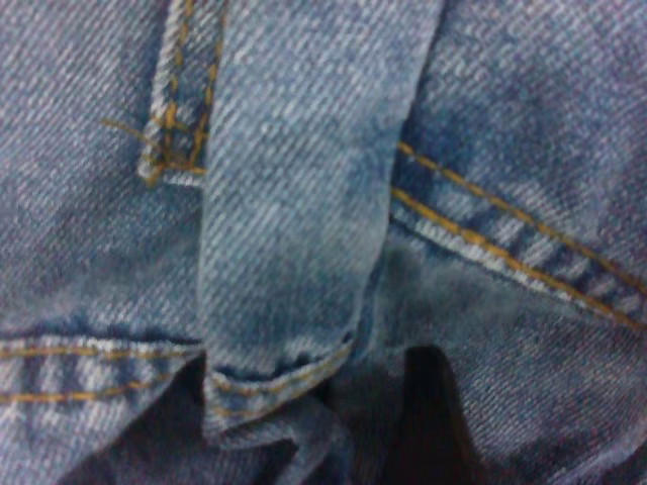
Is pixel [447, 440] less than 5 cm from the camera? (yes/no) No.
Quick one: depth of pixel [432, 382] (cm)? 11 cm.
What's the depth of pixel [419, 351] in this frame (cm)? 12 cm.
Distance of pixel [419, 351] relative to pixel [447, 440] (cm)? 3 cm.
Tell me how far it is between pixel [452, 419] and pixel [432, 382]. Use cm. 1 cm.
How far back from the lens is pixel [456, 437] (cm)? 9 cm.
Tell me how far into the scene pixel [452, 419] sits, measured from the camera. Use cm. 10 cm.
